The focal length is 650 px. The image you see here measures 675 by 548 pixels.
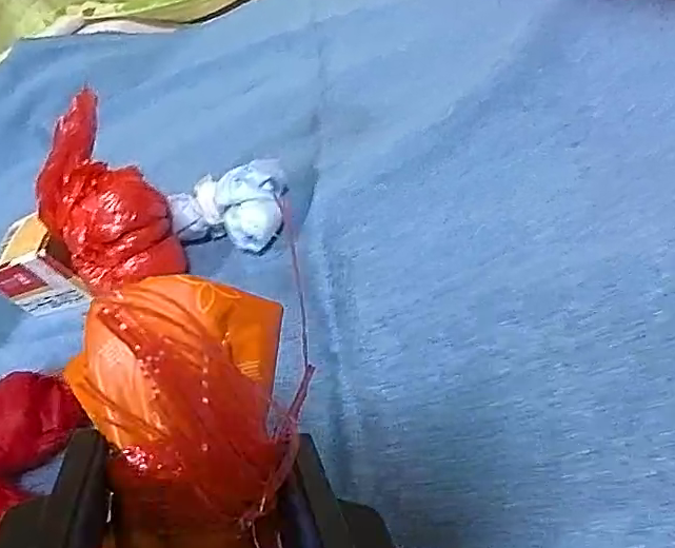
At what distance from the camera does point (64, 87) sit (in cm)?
64.3

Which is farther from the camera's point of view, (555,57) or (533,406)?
(555,57)

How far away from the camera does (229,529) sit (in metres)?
0.10

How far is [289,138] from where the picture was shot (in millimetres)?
383

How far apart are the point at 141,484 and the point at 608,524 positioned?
5.19 inches

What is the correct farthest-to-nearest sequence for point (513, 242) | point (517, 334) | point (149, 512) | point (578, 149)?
point (578, 149), point (513, 242), point (517, 334), point (149, 512)

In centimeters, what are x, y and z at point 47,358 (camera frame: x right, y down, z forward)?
(-16.0, 4.8, 33.3)

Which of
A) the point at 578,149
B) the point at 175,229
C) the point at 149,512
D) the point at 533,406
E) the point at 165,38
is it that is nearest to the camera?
the point at 149,512

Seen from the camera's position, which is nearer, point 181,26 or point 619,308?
point 619,308

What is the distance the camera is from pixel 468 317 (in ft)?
0.77

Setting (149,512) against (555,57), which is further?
(555,57)

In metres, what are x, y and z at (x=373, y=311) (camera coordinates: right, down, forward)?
(0.014, 0.014, 0.253)

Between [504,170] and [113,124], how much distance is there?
410 millimetres

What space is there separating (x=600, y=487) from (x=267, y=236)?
192 mm

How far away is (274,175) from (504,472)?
0.19 metres

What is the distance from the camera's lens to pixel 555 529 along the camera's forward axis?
16.8 cm

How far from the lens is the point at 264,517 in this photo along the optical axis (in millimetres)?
106

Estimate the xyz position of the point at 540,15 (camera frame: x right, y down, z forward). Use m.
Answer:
(0.136, -0.159, 0.375)

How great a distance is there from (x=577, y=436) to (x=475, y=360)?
0.156ft

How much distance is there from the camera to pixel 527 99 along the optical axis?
31.7cm

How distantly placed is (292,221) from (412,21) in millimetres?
223

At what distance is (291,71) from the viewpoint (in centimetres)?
46.6

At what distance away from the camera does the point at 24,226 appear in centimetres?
35.9
